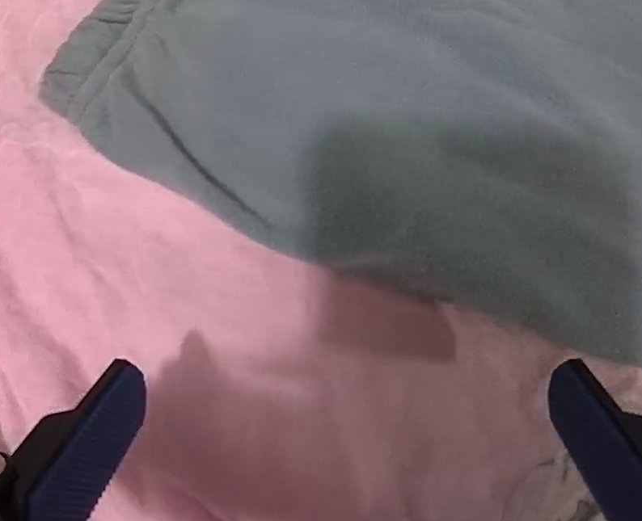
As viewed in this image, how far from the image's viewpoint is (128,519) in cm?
12.4

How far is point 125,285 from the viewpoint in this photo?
0.482 feet

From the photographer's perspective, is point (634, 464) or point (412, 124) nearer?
point (634, 464)

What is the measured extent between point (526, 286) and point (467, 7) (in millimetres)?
100

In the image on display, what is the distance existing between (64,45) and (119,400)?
0.395ft

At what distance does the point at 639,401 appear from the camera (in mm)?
124

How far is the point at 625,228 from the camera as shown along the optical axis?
13.5 centimetres

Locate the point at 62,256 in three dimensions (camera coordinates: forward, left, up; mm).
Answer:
(151, 87, 0)

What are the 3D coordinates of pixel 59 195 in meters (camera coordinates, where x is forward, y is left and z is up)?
(0.157, 0.092, 0.021)

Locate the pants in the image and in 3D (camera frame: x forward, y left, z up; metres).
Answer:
(464, 128), at (0.145, -0.044, 0.040)

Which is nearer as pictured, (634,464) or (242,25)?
(634,464)

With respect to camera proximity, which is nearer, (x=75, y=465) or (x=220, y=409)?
(x=75, y=465)

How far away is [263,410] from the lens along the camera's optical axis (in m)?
0.13

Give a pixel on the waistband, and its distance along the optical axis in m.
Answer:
(116, 8), 0.149 m

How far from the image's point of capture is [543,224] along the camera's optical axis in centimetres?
13.7

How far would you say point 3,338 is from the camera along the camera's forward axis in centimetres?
14.4

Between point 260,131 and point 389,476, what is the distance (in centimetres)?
10.7

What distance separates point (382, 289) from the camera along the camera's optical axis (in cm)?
14.0

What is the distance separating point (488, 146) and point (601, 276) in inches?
2.10
